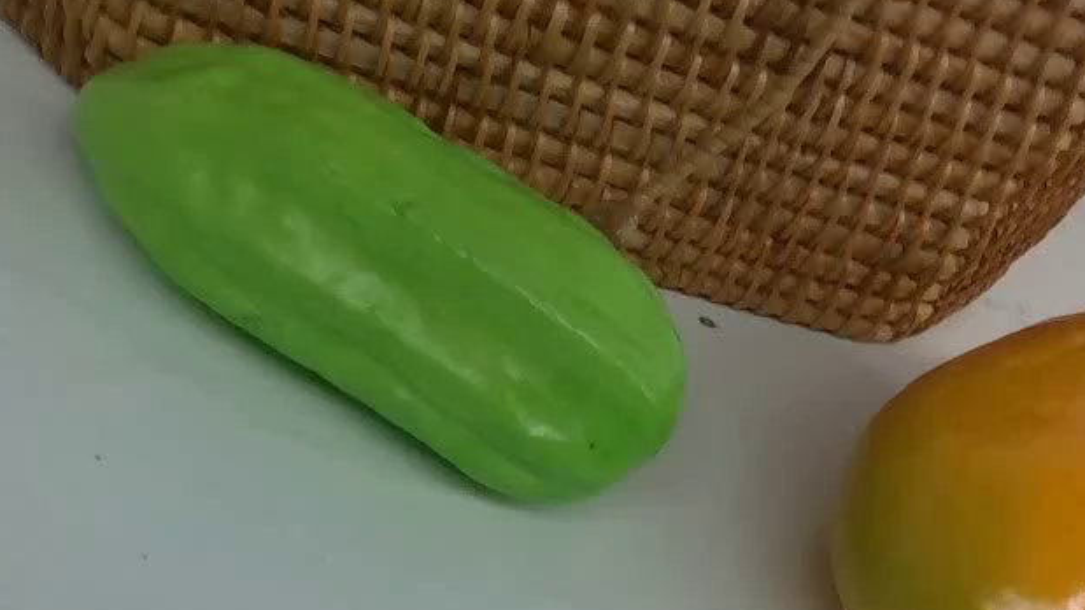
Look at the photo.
0.9 inches: is the green gourd wider than that? -> Yes
What's the spatial distance between the basket near [810, 39] and the green gourd near [335, 228]? -> 4.0 inches
how big is the green gourd lengthwise -> 4.8 inches
